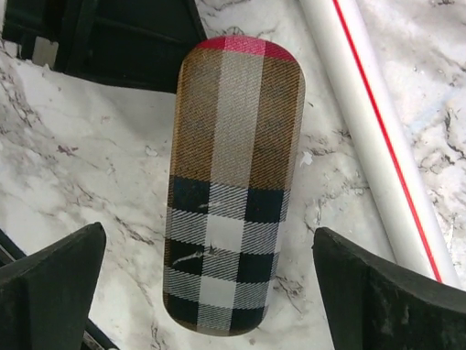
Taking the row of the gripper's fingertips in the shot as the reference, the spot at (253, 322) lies below it.
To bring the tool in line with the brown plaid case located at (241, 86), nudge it right.
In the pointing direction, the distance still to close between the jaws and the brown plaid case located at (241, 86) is 2 in.
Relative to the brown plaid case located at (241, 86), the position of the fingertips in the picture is lower.
